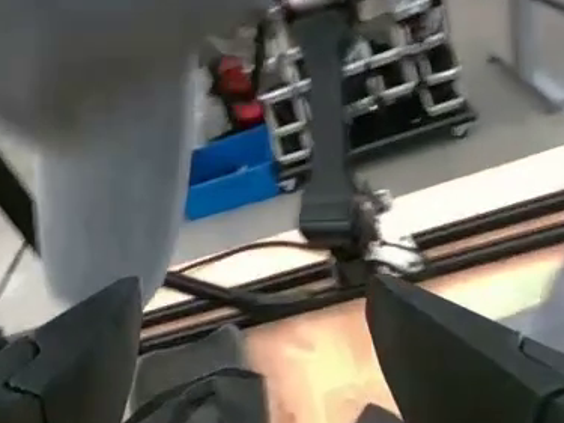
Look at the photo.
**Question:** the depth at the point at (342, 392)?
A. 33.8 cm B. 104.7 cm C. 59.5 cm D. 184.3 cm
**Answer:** C

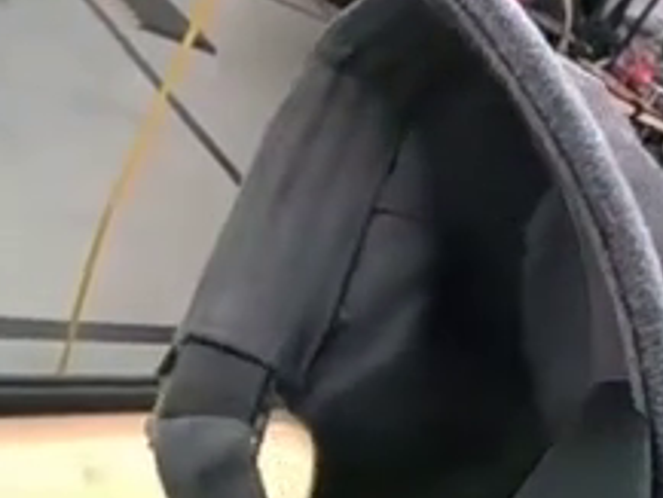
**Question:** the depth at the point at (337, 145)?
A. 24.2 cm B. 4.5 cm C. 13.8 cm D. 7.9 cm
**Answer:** C

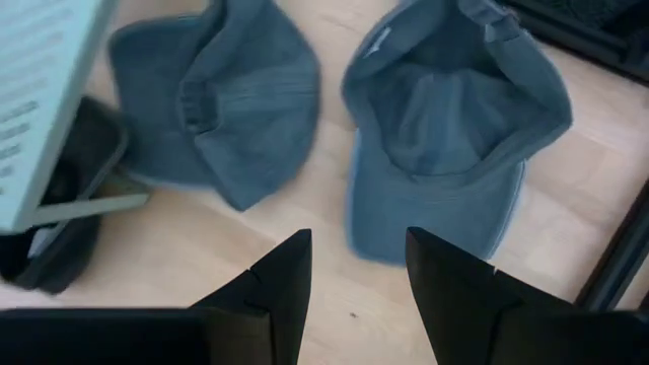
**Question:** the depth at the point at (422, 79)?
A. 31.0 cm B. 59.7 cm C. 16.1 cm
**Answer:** A

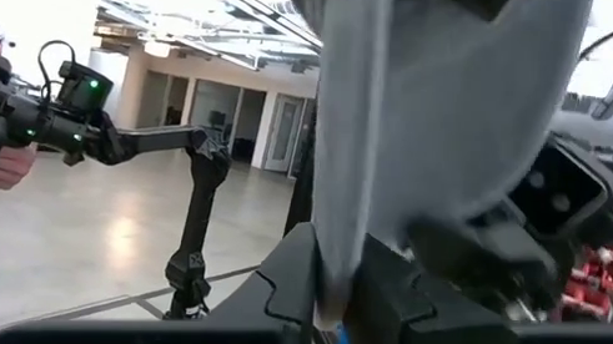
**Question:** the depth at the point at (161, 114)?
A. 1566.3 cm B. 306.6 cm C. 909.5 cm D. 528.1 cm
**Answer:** D

